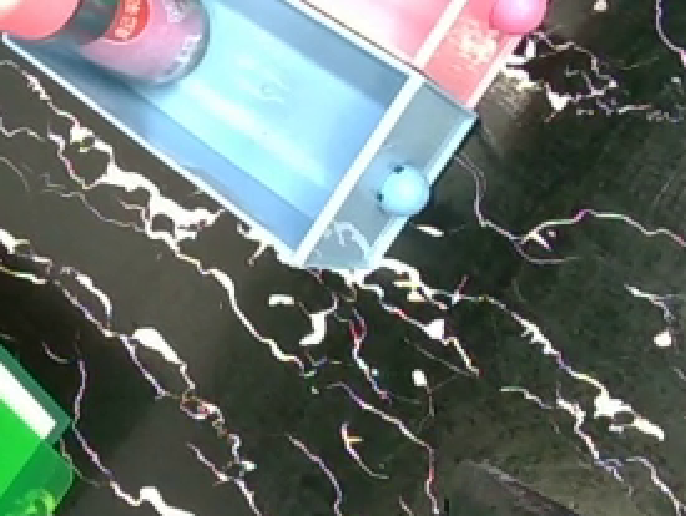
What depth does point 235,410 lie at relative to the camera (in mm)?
424

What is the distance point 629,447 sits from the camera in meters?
0.373

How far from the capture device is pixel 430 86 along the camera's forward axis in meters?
0.336

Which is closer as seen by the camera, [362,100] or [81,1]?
[81,1]

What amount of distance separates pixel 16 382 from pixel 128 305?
0.237 feet

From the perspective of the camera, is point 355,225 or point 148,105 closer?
point 355,225

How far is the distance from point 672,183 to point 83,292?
0.838 ft

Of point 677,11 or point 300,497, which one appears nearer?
point 677,11

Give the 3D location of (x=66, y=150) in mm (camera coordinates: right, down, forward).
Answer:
(-134, -52, 464)

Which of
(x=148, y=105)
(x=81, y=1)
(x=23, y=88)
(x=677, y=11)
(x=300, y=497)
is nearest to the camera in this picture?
(x=81, y=1)

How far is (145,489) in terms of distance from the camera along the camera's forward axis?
1.424 ft

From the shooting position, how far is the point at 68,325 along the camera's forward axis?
45.5 centimetres

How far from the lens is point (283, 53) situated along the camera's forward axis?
1.407 feet

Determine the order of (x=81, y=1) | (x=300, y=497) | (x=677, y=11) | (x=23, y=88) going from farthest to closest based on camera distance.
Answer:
(x=23, y=88) → (x=300, y=497) → (x=677, y=11) → (x=81, y=1)

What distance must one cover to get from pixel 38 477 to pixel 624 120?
0.986 feet

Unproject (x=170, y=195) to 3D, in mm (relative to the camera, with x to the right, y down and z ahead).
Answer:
(-79, -28, 443)

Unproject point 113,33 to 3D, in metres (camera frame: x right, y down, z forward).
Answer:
(-0.088, -0.086, 0.375)

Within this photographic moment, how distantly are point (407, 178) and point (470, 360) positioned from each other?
8.1 centimetres

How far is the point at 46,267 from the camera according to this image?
0.462m

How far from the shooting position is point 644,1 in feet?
1.273

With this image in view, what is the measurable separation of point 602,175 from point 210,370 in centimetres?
17.8

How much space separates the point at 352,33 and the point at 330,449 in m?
0.169

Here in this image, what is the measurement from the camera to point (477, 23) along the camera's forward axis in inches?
13.88
